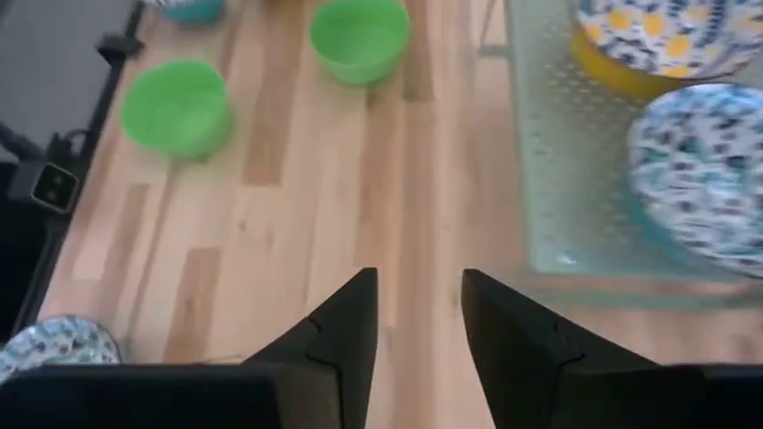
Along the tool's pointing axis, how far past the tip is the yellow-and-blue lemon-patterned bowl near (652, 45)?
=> Approximately 21cm.
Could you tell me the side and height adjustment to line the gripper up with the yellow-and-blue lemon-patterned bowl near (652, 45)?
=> 19cm to the right and 8cm up.
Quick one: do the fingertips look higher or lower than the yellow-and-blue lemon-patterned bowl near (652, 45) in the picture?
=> Lower.
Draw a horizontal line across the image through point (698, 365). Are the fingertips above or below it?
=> Above.
